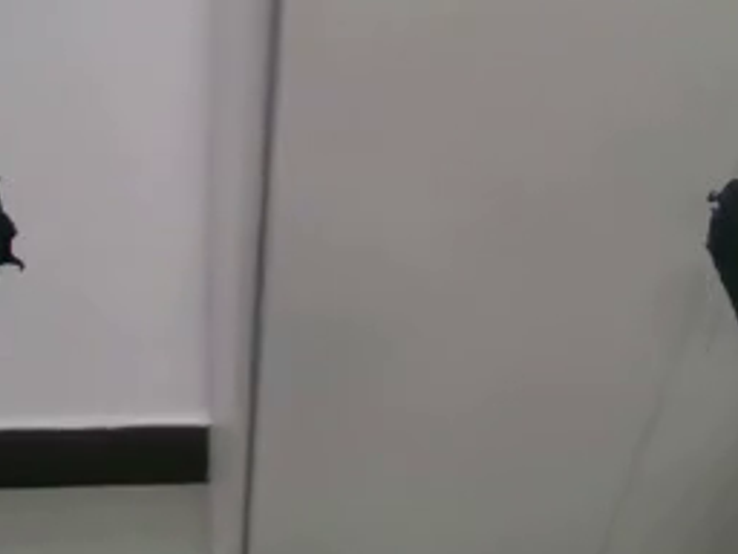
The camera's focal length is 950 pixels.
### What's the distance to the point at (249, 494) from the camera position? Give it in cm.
Around 51.0 cm

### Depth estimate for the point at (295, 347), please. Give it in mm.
Around 455 mm

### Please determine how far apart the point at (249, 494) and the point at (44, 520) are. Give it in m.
Around 0.325 m

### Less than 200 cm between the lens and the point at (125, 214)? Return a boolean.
True

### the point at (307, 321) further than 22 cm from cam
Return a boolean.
True

